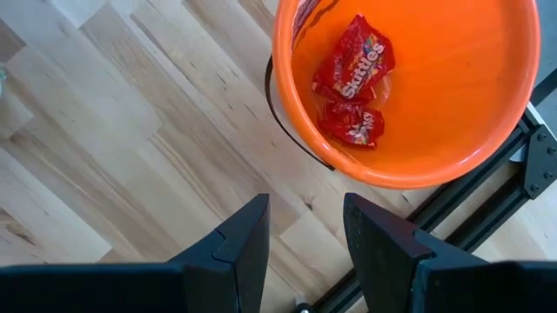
- distance from camera to the orange bucket at (465,42): 21.2 cm
- the red packet at (359,63) up/down offset (gripper frame): Up by 4.4 cm
- the orange bucket at (465,42) horizontal side vs hand: Right
